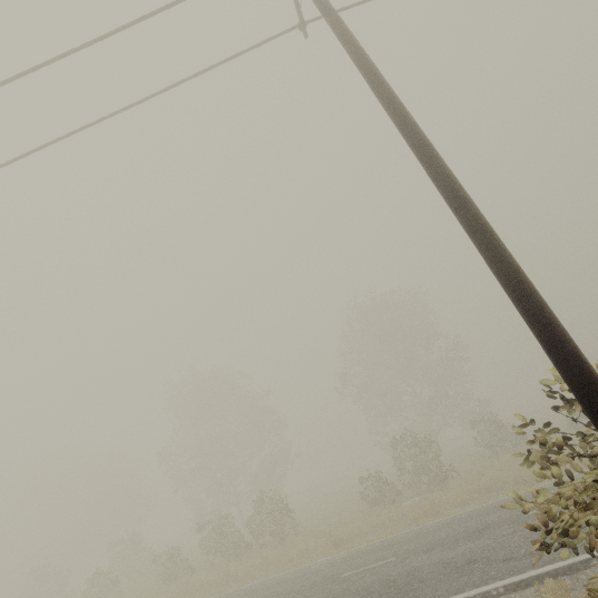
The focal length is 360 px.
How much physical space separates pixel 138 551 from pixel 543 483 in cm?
2769

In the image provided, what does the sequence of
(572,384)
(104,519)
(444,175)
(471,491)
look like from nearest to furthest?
(572,384) → (444,175) → (471,491) → (104,519)

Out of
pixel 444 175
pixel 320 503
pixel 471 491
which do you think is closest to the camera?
pixel 444 175

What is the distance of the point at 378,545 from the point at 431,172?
564 inches

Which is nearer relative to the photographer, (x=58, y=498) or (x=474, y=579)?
(x=474, y=579)

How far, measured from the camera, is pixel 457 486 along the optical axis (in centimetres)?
2007

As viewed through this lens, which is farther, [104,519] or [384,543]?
[104,519]

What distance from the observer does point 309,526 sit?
23541mm

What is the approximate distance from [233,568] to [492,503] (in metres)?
13.8

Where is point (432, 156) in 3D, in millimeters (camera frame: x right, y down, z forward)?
(1680, -1812, 4496)

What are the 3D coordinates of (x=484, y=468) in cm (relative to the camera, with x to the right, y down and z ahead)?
(1121, 1019, 2260)

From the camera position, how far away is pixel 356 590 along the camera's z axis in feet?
32.9

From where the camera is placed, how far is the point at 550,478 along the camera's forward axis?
399 cm

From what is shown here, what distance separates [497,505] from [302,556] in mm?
9345

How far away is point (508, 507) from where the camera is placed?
13.5ft

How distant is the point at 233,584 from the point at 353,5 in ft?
71.3

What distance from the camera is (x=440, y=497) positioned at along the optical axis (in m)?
18.9

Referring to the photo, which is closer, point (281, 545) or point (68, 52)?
point (68, 52)

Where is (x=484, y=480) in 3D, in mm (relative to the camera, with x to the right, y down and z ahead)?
(8795, 8575, 17759)

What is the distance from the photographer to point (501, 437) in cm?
2529
